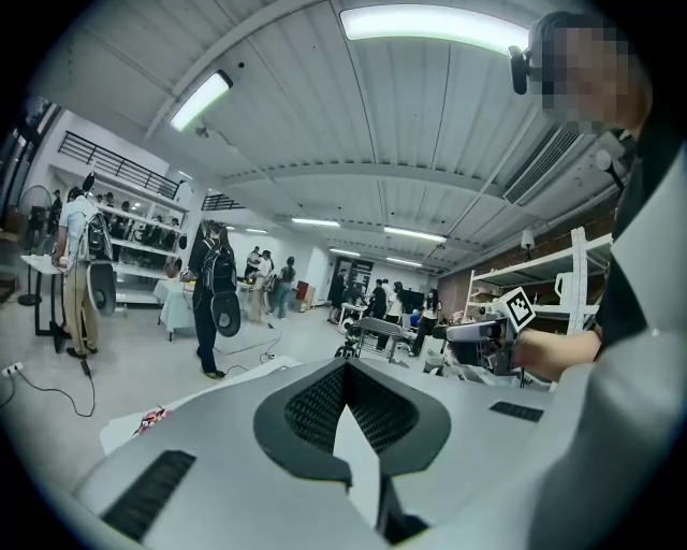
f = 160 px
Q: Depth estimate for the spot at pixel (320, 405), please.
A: approximately 0.077 m
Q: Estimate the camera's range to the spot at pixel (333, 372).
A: approximately 0.092 m
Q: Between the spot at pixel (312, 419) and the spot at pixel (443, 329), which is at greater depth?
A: the spot at pixel (443, 329)
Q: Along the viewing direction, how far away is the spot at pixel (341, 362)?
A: approximately 0.097 m
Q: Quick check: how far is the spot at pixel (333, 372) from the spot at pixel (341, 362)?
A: approximately 0.009 m
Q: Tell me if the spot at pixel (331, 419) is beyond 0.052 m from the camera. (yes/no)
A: yes
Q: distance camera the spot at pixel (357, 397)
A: approximately 0.088 m
